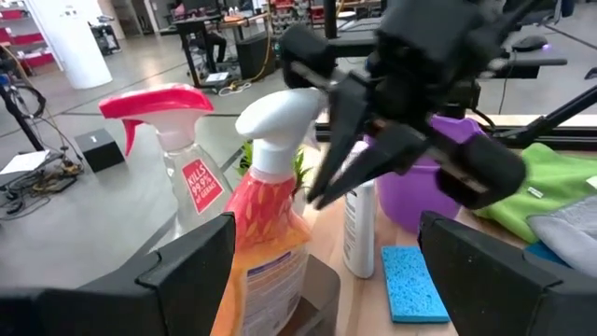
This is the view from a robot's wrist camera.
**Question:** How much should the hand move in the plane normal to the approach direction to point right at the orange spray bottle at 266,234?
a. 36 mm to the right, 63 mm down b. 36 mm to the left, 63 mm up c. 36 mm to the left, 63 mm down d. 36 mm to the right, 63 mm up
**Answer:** c

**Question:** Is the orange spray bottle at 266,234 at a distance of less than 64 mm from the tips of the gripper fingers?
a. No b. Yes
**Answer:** a

